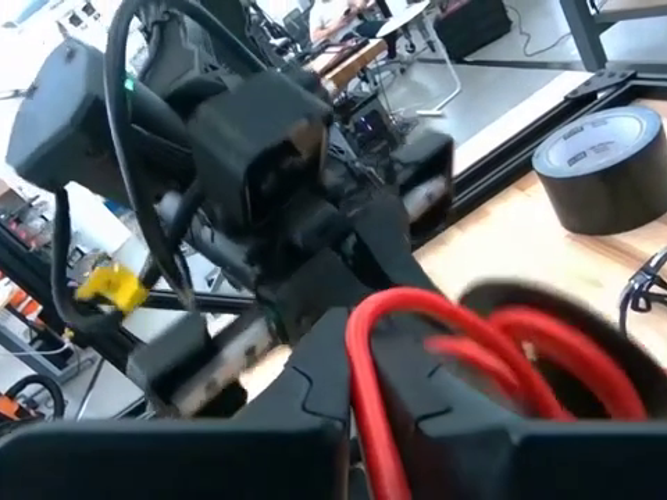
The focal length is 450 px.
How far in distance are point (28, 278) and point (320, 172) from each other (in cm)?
48.8

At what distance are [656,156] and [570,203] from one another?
7.5 centimetres

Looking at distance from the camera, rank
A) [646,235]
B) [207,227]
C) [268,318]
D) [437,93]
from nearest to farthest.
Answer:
1. [268,318]
2. [207,227]
3. [646,235]
4. [437,93]

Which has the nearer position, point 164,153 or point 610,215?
point 164,153

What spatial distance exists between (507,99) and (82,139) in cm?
290.6

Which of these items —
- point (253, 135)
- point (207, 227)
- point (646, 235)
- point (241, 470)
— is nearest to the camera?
point (241, 470)

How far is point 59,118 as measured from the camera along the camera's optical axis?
6.70 inches

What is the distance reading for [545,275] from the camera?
0.440 metres

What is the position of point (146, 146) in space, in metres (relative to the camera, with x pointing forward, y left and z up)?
(0.193, 0.083, 0.046)

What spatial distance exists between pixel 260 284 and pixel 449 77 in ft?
12.445

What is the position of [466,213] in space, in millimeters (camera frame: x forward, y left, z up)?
(591, -171, 48)

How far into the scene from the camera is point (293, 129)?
16.1 cm

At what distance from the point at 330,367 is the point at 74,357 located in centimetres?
408.7

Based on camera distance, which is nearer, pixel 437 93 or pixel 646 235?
pixel 646 235

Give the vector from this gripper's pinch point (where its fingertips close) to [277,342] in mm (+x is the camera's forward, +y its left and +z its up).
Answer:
(79, 28, -21)

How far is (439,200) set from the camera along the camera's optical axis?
9.50 inches

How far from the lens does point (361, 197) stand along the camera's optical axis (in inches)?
7.99

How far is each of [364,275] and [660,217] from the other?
35.9cm

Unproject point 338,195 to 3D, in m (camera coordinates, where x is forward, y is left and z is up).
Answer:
(0.203, -0.002, 0.025)

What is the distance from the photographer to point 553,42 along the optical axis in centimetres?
293.5

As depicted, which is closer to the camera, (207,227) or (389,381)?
(389,381)

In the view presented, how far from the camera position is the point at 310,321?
0.568 ft

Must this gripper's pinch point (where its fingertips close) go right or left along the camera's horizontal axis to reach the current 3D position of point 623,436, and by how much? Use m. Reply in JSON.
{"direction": "right", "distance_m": 0.018}

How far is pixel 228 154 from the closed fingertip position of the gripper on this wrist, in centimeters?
8.0

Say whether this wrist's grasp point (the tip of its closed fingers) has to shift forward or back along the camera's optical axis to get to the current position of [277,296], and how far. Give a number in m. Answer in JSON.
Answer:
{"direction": "forward", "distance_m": 0.058}

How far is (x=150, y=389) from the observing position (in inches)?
5.98

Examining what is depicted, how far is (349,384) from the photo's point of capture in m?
0.071
